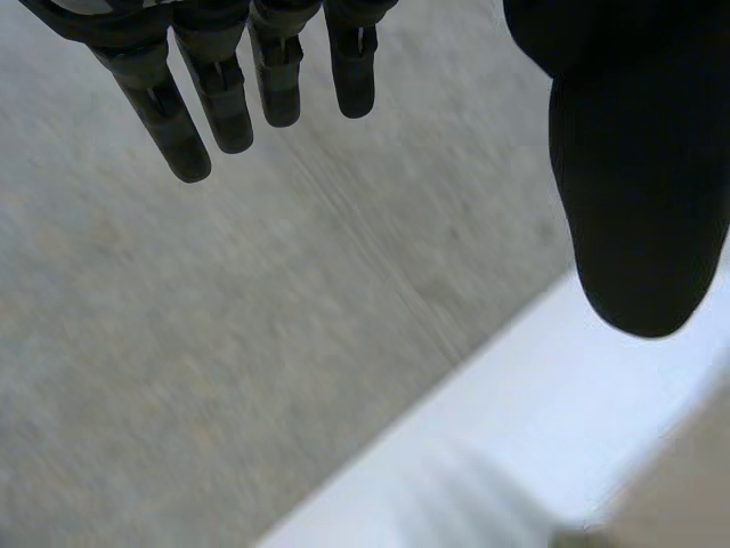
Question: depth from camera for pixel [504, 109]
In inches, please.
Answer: Depth: 24 inches.

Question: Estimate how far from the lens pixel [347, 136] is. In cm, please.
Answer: About 58 centimeters.

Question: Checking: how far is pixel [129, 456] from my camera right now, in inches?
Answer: Close to 21 inches.

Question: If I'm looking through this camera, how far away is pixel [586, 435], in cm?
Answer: I'd estimate 34 centimeters.

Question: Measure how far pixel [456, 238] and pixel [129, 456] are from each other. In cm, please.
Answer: Roughly 49 centimeters in a straight line.

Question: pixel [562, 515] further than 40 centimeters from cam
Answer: nope

